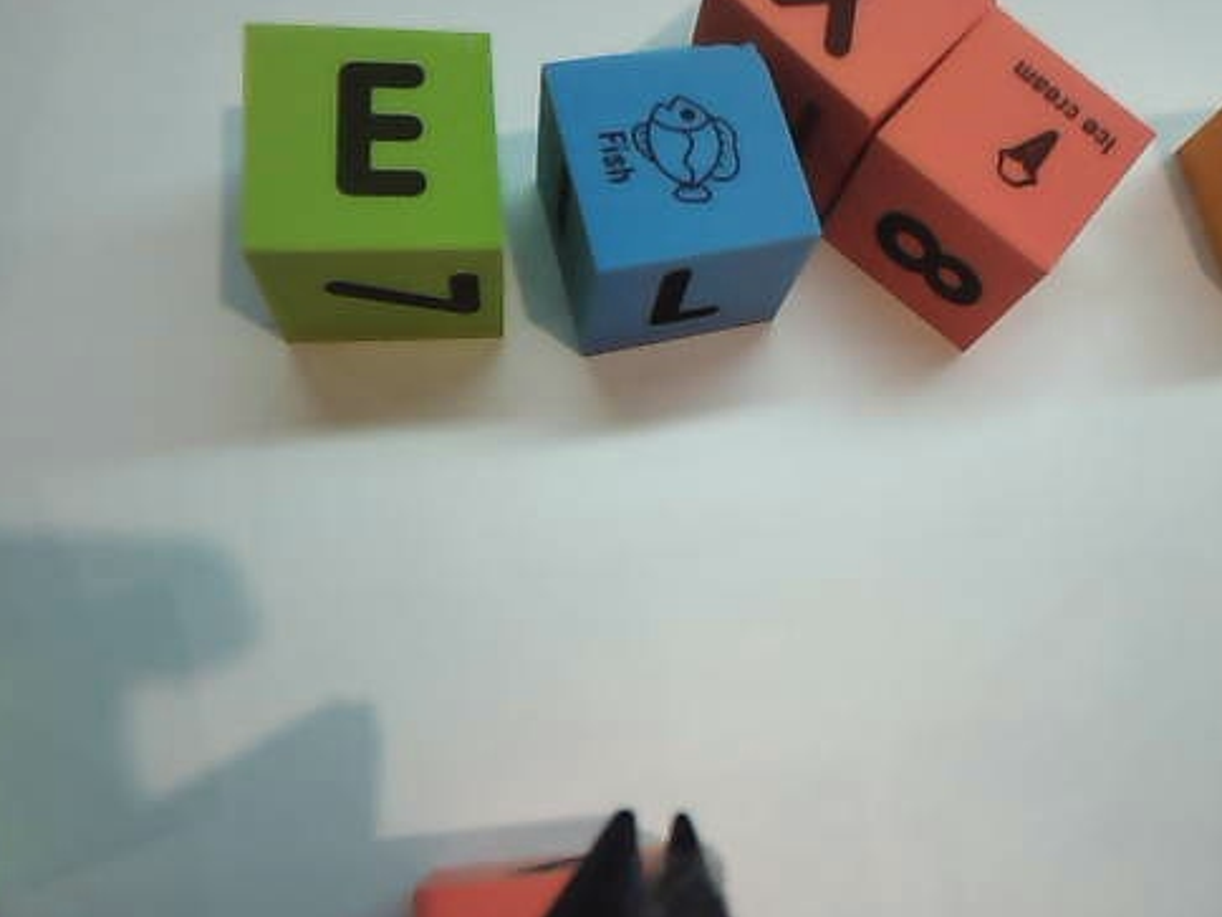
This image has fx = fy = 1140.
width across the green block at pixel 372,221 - 48 mm
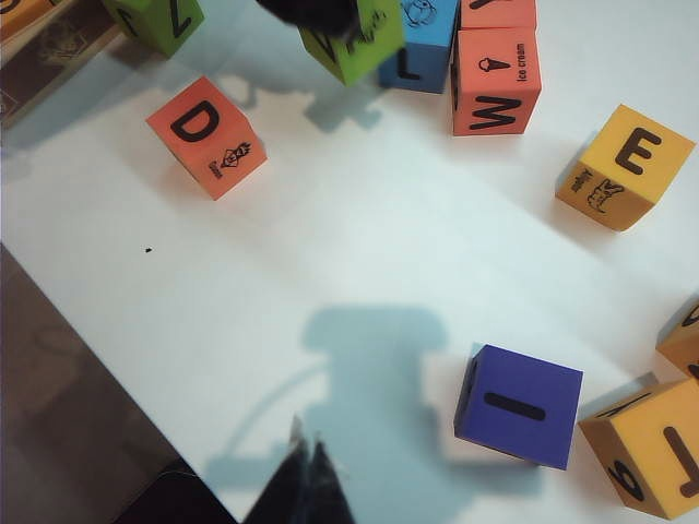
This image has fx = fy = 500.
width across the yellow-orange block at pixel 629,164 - 49 mm
